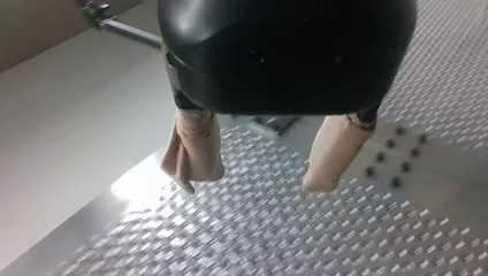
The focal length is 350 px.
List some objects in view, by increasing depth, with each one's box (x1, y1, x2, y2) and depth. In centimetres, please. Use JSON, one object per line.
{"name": "small dark round piece", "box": [391, 177, 402, 187], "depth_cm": 40.3}
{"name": "metal rod", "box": [100, 18, 162, 49], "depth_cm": 83.8}

